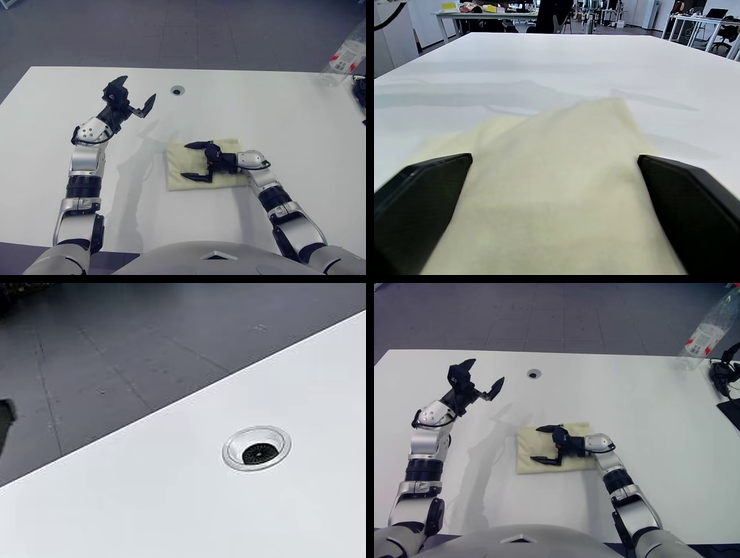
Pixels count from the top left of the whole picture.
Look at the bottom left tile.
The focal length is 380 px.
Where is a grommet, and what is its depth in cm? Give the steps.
Position in the image: (256, 451)
Opposite edges: (224, 448), (289, 448)
Apparent span = 289 - 224 = 65 px
True span ≈ 6.7 cm
Depth = focal length × true span / apparent span = 380 × 6.7 / 65 = 39.2 cm
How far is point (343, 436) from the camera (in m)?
0.354
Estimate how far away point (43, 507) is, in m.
0.383
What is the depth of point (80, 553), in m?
0.313
